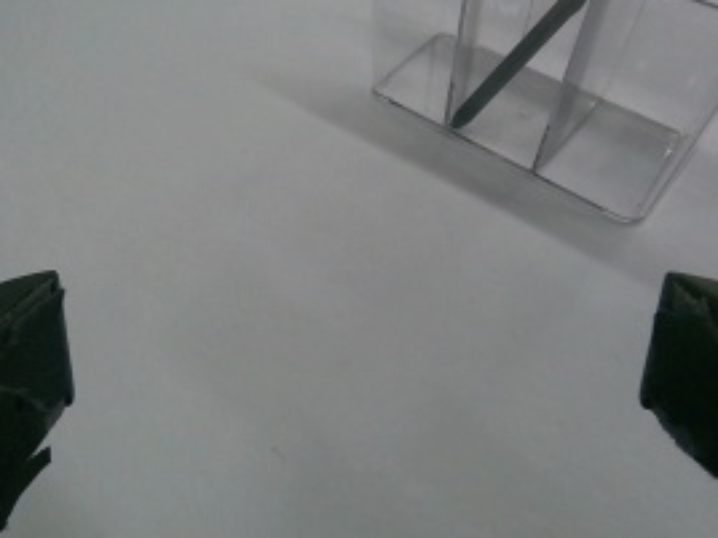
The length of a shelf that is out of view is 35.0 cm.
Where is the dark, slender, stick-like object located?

The dark, slender object is in the clear, divided container.

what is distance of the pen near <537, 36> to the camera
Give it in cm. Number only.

19.3

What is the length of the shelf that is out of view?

The length of the shelf is 35.0 cm.

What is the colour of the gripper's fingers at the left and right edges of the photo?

Black

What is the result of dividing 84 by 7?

The result of dividing 84 by 7 is 12.

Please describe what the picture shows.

The picture shows a pale, mostly empty surface with a clear, divided container holding a dark, slender object near the top right, and two dark gripper fingers at the left and right edges.

